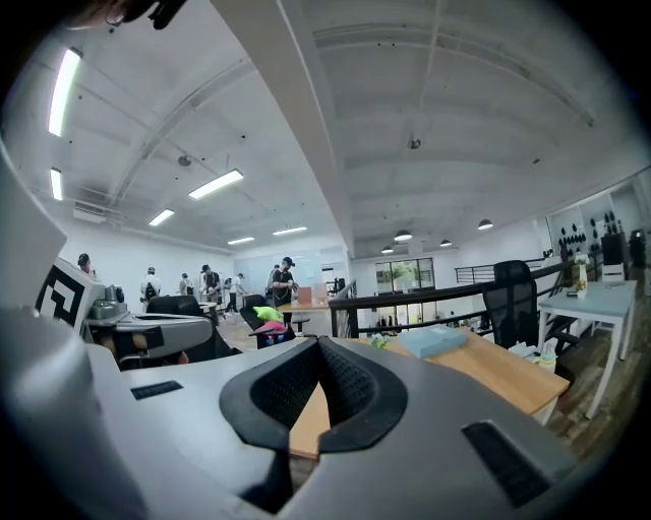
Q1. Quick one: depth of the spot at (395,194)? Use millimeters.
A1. 4233 millimeters.

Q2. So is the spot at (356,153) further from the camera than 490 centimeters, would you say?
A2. No.

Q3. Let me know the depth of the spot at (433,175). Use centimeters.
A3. 323.4 centimeters.

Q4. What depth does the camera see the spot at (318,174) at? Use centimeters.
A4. 136.1 centimeters.

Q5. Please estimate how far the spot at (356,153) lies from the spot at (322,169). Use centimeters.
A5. 212.6 centimeters.

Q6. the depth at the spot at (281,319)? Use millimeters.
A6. 1845 millimeters.

